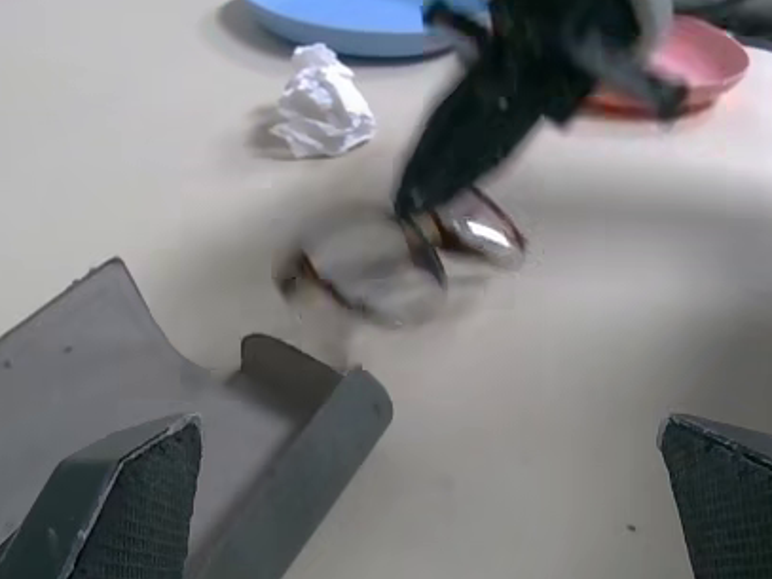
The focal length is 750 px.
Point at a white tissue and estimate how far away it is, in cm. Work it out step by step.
Location: (327, 114)
Edge pixels: (282, 120), (355, 83)
Size in pixels = √((355 − 282)² + (120 − 83)²) = 82 px
True size ≈ 4.7 cm
Depth = focal length × true size ÷ size in pixels = 750 × 4.7 ÷ 82 = 43.0 cm
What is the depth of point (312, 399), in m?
0.261
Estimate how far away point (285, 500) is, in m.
0.205
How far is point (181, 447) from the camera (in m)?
0.095
